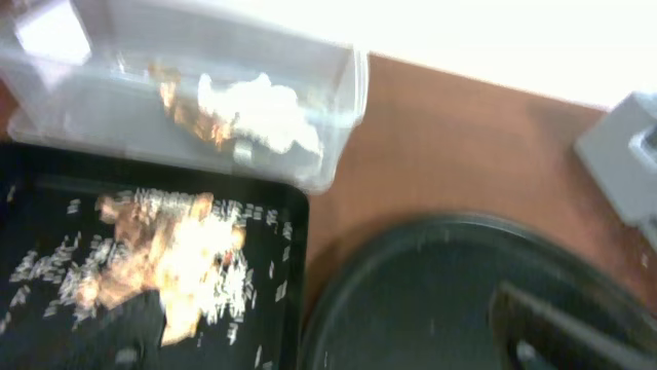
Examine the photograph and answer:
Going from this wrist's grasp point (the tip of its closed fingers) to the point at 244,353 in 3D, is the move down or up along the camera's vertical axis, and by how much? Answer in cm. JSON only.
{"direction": "down", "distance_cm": 8.8}

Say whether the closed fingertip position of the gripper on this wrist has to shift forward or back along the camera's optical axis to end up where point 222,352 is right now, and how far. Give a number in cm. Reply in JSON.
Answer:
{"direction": "forward", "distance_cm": 14.4}

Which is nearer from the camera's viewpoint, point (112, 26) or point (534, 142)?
point (112, 26)

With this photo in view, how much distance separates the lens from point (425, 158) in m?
0.433

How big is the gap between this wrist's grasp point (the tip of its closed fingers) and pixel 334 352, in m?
0.187

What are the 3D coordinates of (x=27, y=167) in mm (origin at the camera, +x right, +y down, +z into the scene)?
(-262, -17, 286)

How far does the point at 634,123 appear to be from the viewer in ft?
1.471

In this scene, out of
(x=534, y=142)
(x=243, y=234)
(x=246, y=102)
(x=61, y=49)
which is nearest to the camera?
(x=246, y=102)

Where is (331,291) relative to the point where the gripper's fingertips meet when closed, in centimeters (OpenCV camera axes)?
(0.2, 5.1, 17.2)

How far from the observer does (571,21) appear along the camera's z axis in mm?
533

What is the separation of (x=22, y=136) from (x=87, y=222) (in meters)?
0.125

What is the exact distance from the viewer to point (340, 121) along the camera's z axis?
0.276m

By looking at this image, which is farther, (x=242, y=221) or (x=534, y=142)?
(x=534, y=142)

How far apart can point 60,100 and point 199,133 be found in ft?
0.390

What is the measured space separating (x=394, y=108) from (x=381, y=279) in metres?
0.282

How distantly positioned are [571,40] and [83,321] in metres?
0.747

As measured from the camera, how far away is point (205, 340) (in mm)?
242

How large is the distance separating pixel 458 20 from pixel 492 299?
449 mm

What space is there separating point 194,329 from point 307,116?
0.184 m

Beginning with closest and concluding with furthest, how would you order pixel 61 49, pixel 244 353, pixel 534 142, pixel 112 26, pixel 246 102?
pixel 244 353, pixel 246 102, pixel 61 49, pixel 112 26, pixel 534 142

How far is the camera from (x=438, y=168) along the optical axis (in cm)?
42.9

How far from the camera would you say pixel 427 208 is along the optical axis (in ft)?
1.239

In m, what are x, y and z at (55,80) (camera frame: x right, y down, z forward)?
(-0.220, -0.085, 0.265)

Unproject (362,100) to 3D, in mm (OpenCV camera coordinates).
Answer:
(30, -77, 298)

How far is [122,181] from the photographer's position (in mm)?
301

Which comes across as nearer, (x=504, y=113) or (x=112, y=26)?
(x=112, y=26)

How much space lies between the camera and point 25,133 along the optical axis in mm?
318
